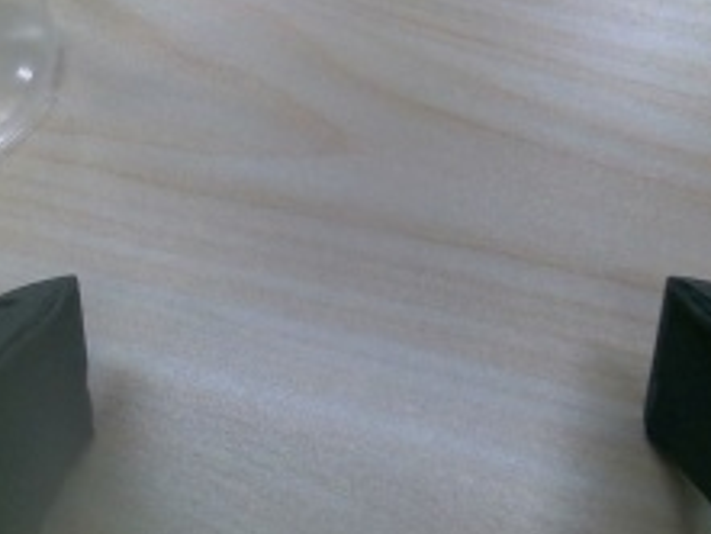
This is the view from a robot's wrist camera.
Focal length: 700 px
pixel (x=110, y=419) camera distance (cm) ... 10.3
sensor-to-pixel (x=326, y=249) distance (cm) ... 11.9
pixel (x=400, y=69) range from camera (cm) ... 14.1
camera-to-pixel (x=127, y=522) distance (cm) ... 9.6
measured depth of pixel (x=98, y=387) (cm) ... 10.5
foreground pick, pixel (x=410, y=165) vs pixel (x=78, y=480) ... pixel (x=78, y=480)
